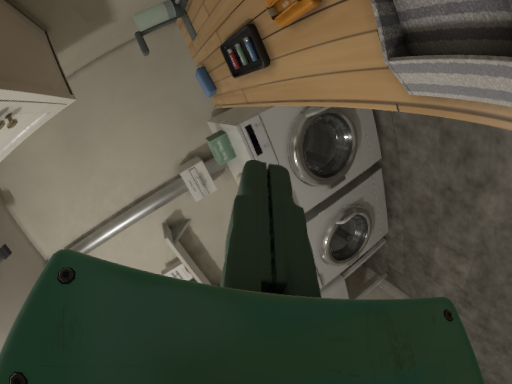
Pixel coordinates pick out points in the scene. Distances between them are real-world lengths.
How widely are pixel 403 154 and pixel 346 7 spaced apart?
1364mm

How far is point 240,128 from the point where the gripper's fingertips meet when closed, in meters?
0.95

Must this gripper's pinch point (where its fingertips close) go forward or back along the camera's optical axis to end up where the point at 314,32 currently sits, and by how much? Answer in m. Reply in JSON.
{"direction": "forward", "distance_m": 0.132}

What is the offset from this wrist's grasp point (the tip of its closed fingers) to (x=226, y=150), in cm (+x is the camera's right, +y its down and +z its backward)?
(-15.7, -19.8, -113.3)

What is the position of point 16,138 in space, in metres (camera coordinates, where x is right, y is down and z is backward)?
(-0.800, -0.179, -0.548)

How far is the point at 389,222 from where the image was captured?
70.07 inches

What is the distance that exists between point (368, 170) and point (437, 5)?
5.221ft

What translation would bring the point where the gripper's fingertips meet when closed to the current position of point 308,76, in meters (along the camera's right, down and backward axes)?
(0.076, -0.159, -0.202)

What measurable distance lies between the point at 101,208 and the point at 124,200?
179 millimetres

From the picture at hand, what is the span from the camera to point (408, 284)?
1.89 m

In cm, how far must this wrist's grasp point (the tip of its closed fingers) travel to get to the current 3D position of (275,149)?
103.7

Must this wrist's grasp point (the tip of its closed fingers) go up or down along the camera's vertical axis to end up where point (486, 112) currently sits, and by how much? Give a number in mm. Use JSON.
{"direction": "up", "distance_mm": 51}

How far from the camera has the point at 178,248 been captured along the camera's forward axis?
1.60 metres

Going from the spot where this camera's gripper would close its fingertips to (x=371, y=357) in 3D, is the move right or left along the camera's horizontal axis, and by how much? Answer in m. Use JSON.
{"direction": "right", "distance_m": 0.019}

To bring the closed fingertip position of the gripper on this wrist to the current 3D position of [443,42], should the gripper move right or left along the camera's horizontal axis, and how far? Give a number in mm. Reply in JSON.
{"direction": "right", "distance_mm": 154}

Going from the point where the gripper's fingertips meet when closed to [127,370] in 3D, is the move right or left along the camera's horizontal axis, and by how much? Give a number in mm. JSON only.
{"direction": "left", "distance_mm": 24}

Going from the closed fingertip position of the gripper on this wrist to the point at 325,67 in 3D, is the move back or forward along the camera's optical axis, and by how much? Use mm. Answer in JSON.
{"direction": "forward", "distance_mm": 158}

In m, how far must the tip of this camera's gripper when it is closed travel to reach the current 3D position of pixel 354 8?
0.21

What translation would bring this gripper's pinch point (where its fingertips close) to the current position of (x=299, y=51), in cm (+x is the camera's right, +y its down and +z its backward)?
(6.1, -19.2, -18.3)

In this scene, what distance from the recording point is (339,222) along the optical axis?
4.671 feet
